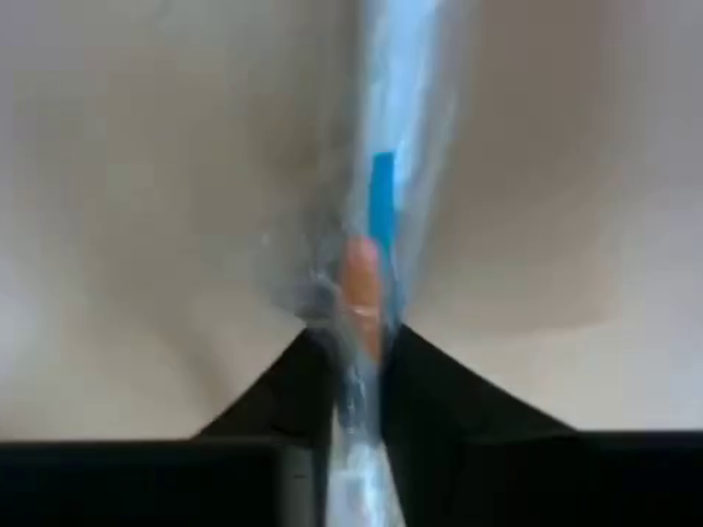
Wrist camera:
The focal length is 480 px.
So how far away from us is the wrapped toothbrush at (380, 191) in this picture? Measure in mm. Answer: I'd say 90 mm.
So how far away from us is pixel (586, 305) in this picture? Measure in mm. Answer: Somewhere near 101 mm.
Estimate the distance between the camera and pixel (410, 429). Measure in mm. Answer: Looks like 80 mm.
Find the depth of pixel (126, 164). Measure in mm. Answer: Roughly 86 mm from the viewpoint.
Which is further into the scene, pixel (434, 428) or pixel (664, 253)? Answer: Pixel (664, 253) lies farther out.
Check: pixel (388, 208) nearer than 70 mm to camera? Answer yes or no. Answer: no
200 mm: is pixel (646, 242) farther than that from the camera? Answer yes or no. Answer: no
How long would a straight line from the wrapped toothbrush at (380, 191) to pixel (410, 429) be? Measure in mm. Answer: 42 mm
